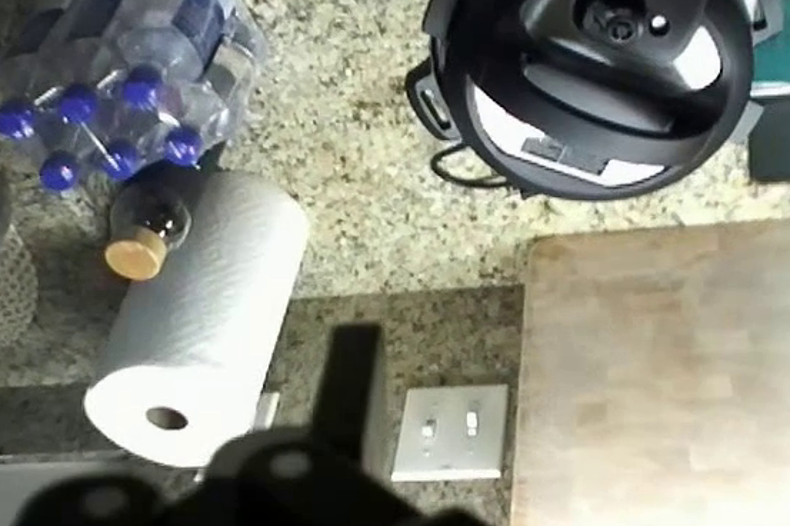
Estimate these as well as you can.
If a crop mistakenly cut the paper towel roll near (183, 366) out of the photo, which half was removed, left or right?
1) right
2) left
2
After exchanging the two side halves of this picture, would the right half contain the paper towel roll?
1) no
2) yes
2
